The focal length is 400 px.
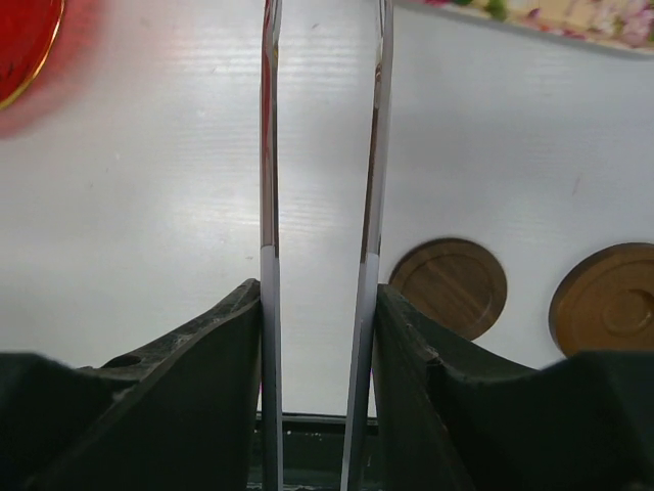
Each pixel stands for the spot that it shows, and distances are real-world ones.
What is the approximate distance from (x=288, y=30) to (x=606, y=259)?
27.0 centimetres

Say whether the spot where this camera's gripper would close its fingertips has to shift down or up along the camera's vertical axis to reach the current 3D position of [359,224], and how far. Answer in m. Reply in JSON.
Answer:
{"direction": "up", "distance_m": 0.032}

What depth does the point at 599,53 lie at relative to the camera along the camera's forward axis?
0.249 meters

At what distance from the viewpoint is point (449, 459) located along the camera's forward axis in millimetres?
63

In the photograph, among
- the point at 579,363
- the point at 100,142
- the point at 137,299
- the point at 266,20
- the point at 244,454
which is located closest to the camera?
the point at 579,363

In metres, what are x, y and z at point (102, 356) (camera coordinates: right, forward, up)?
(-0.187, 0.335, -0.096)

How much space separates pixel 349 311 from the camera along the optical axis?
31.4cm

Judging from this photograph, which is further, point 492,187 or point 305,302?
point 305,302

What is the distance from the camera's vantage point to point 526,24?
0.236 metres

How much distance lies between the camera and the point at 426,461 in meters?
0.070

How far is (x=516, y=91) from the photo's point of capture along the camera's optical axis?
258 millimetres

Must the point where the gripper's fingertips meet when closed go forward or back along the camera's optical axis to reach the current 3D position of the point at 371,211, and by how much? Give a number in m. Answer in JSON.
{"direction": "forward", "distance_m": 0.138}

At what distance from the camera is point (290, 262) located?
302 mm

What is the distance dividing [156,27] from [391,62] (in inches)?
5.95

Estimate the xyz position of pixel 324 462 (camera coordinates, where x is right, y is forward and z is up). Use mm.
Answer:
(0, 362, -200)

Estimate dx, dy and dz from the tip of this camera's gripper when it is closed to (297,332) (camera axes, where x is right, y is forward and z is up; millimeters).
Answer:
(-19, 173, -54)

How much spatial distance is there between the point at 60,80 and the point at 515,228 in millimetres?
329

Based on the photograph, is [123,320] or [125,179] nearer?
[125,179]

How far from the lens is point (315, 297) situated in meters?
0.311

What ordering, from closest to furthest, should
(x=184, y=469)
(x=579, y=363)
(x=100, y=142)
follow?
(x=579, y=363) < (x=184, y=469) < (x=100, y=142)

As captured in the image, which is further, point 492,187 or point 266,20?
point 492,187

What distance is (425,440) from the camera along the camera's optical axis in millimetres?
68

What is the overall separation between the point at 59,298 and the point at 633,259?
436 millimetres

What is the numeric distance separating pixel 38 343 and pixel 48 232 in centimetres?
10.3

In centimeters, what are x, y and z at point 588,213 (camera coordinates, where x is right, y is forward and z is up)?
(18.8, 28.3, 2.1)

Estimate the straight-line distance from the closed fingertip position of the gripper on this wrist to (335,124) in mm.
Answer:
154

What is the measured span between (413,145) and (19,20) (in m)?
0.260
